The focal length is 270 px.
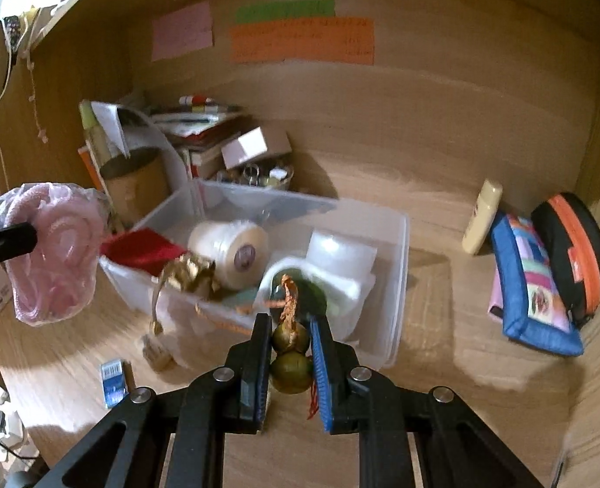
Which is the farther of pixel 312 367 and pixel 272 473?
pixel 272 473

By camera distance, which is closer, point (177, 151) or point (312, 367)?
point (312, 367)

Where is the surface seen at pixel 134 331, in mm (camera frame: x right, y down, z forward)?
(-171, 89, 230)

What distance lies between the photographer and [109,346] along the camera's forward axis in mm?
212

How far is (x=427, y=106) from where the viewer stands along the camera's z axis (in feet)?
0.905

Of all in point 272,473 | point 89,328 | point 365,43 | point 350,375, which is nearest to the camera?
point 350,375

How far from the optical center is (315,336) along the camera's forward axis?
0.100 metres

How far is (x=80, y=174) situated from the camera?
1.182ft

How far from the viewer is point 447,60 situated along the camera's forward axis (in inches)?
8.96

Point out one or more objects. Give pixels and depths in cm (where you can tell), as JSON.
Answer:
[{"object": "red cloth", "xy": [144, 250], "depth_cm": 20.8}, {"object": "thread spool", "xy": [230, 250]}, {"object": "small tag", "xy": [157, 352], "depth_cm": 20.4}, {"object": "orange braided cord", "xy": [287, 302]}, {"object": "blue pouch", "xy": [530, 289]}, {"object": "bin", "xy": [397, 280], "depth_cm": 19.3}]

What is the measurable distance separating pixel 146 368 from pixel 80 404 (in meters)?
0.087

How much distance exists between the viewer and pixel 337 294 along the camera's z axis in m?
0.221

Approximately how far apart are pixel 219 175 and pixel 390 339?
310 millimetres

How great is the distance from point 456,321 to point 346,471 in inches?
7.13

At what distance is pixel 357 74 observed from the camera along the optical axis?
0.942ft

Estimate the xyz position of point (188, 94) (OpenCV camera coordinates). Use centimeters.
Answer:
(-18.9, -26.1, 38.5)

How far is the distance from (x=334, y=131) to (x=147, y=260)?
0.285m

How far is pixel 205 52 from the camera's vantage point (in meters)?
0.327
